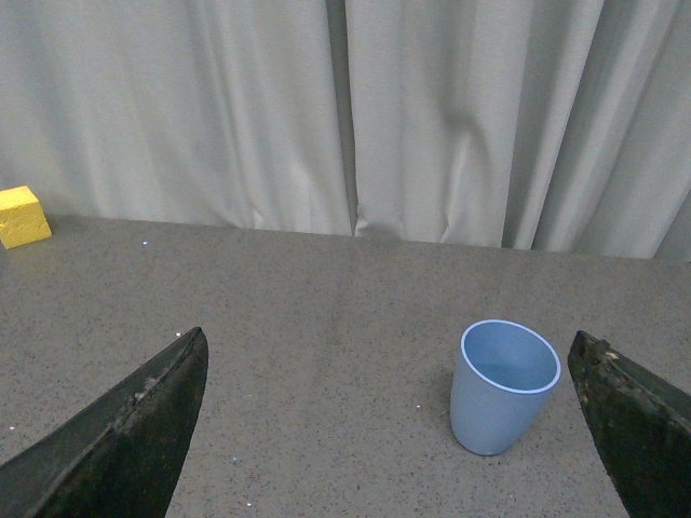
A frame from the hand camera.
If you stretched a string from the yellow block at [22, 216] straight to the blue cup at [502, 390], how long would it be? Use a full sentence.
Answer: distance from the yellow block at [22, 216] to the blue cup at [502, 390] is roughly 65.8 cm
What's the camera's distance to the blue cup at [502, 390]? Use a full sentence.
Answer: From the viewpoint of this photo, the blue cup at [502, 390] is 31.3 cm away.
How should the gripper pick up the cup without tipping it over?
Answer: The gripper should close gently around opposite sides of the cup and lift it straight up.
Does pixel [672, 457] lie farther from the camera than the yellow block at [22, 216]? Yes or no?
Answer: no
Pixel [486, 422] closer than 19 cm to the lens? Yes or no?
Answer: no
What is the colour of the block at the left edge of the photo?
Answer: Bright yellow
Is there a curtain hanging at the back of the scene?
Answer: Yes, a pale curtain hangs at the back of the scene.
